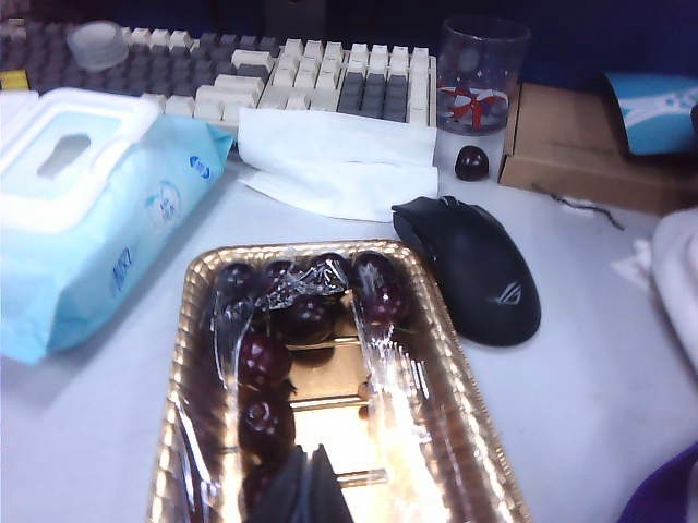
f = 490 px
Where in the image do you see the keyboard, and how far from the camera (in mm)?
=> (x=328, y=77), 440mm
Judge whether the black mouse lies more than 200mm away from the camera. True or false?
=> true
